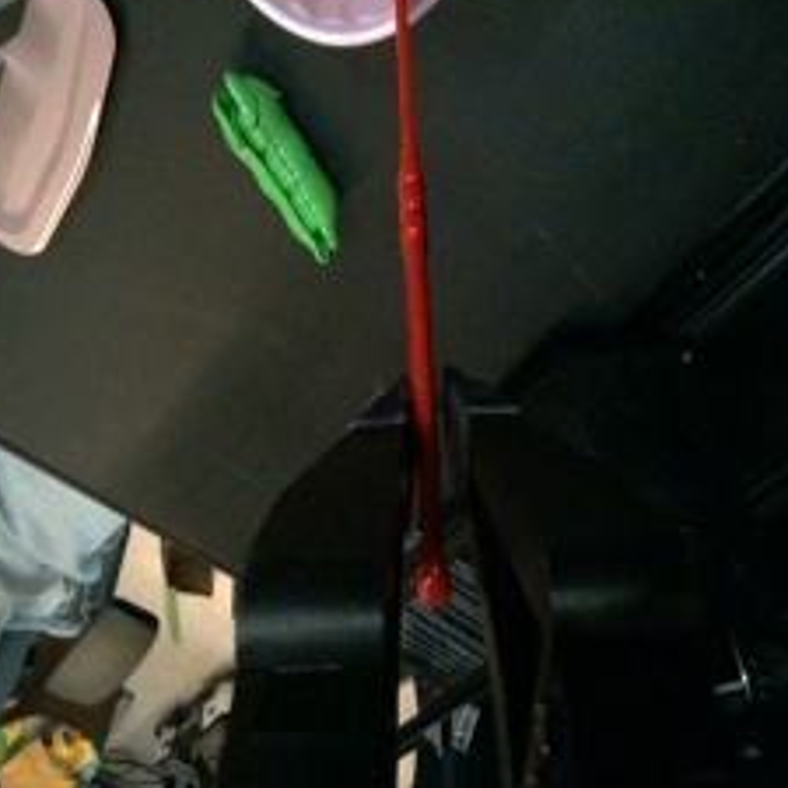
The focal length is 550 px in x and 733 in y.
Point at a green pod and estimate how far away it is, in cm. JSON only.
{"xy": [260, 131], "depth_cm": 28.3}
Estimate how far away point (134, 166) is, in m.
0.320
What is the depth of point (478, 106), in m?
0.301
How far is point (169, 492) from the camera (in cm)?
46.6
